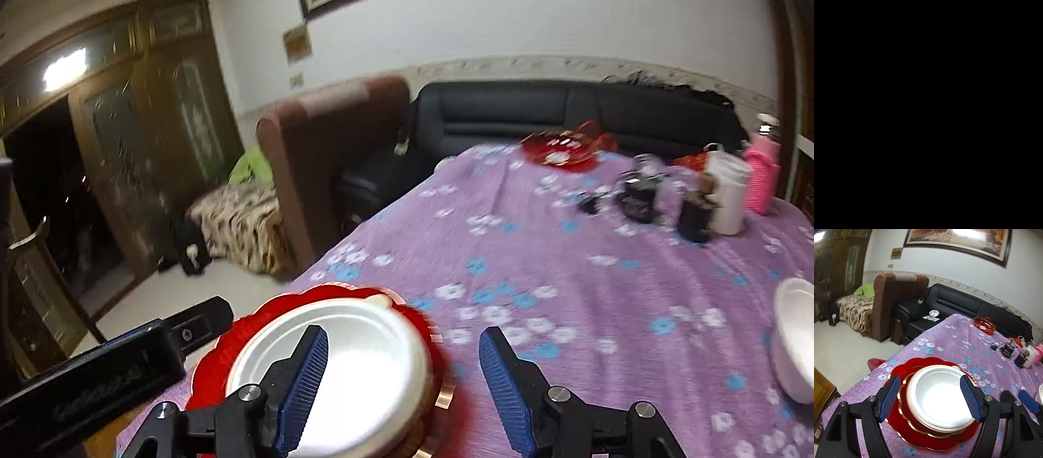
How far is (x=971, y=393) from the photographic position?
8.3 cm

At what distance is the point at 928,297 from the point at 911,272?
2.534ft

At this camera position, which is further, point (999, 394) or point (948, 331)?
point (948, 331)

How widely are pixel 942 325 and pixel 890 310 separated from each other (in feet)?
3.294

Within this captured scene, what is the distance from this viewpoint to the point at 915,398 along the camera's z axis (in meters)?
0.160

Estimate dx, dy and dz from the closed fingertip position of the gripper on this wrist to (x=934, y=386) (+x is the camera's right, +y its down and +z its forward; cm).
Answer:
(1.0, 4.5, 7.5)

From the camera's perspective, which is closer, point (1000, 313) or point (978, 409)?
point (978, 409)

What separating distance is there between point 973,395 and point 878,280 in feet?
4.230

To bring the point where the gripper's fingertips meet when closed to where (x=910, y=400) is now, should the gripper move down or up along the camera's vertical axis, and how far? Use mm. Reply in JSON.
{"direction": "down", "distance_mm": 52}

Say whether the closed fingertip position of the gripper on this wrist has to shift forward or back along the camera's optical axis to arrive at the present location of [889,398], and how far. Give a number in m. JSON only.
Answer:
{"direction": "back", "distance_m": 0.050}

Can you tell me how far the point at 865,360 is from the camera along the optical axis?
114.1 cm

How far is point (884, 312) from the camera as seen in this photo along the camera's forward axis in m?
1.205

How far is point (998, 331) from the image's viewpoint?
1295 millimetres

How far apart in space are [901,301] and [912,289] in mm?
243

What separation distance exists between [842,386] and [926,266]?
7.124 feet

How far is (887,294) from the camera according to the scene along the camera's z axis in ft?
3.536

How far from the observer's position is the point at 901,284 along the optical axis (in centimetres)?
115.9

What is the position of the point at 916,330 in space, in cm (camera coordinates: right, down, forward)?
(-14.5, -14.7, 123.9)

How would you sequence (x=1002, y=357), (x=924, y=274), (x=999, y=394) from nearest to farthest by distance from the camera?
(x=999, y=394) → (x=1002, y=357) → (x=924, y=274)

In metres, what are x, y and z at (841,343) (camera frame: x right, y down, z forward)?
(-1.318, -0.017, 1.240)

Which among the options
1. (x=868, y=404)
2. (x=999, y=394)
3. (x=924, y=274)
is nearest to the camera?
(x=868, y=404)

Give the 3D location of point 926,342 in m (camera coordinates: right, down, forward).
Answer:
(-0.007, -0.001, 0.367)

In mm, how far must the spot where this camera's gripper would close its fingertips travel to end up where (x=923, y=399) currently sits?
76

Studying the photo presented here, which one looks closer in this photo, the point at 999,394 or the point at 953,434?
the point at 953,434

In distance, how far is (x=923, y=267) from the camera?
64.02 inches

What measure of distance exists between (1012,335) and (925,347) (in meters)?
1.517

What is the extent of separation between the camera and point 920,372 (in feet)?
0.684
